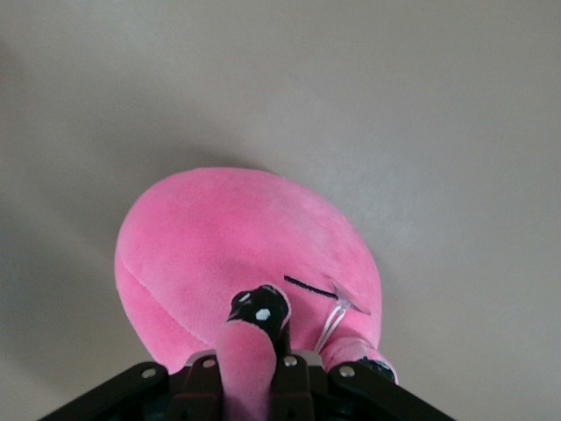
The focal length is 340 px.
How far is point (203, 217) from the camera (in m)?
0.214
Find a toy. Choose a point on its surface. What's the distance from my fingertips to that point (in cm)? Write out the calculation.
Where the fingertips would meet: at (260, 335), depth ≈ 16.4 cm
Toy: at (216, 241), depth ≈ 20.1 cm
Forward = object depth − fingertip depth = 20.1 − 16.4 = 3.7 cm
Right of the fingertips ≈ -2.8 cm
Down from the fingertips ≈ -4.2 cm
Total distance = √(forward² + right² + down²) = √(3.7² + (-2.8)² + (-4.2)²) = 6.3 cm
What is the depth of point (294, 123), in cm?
30.0
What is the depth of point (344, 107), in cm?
29.7
